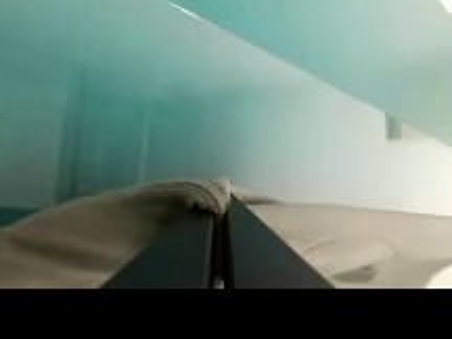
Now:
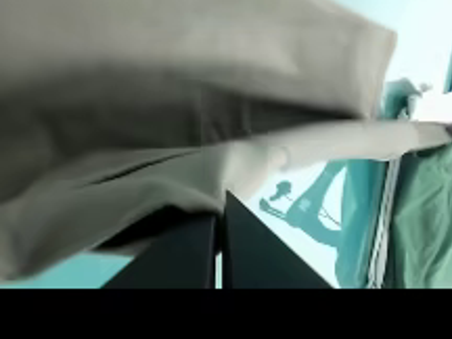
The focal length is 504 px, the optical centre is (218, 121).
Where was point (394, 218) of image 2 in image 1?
out of view
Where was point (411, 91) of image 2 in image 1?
out of view
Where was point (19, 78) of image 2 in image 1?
out of view
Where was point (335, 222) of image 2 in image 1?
out of view
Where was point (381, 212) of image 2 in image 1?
out of view
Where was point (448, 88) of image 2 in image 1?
out of view
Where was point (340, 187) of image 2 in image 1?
out of view
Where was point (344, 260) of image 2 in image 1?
out of view
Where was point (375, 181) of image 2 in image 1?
out of view
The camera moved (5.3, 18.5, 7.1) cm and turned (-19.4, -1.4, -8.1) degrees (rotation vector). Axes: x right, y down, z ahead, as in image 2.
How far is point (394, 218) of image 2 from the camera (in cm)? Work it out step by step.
In image 1: out of view, so can't triangulate
Depth ≈ 79.9 cm
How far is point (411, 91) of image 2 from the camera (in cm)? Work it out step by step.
In image 1: out of view, so can't triangulate
Depth ≈ 83.6 cm
